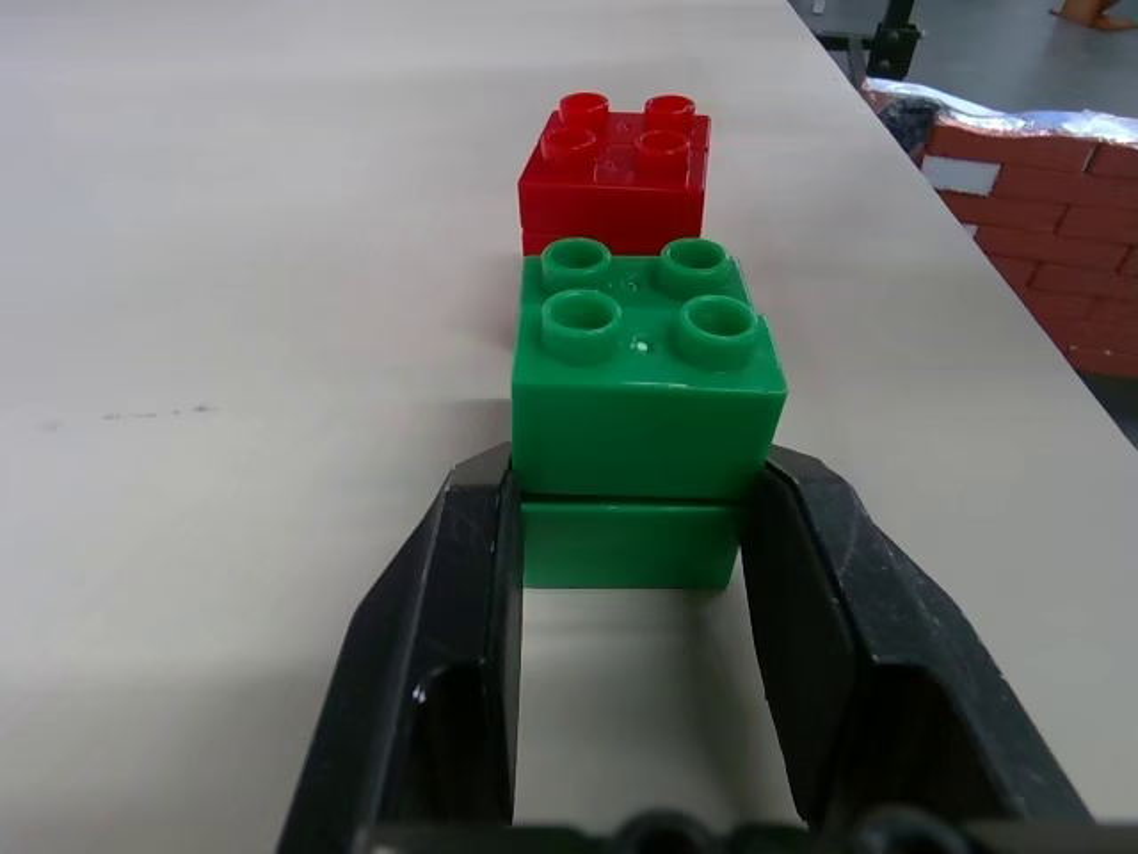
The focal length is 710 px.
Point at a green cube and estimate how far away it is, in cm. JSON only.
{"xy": [649, 386], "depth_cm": 8.3}
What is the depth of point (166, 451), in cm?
11.9
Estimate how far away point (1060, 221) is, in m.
0.985
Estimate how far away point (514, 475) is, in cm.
9.3
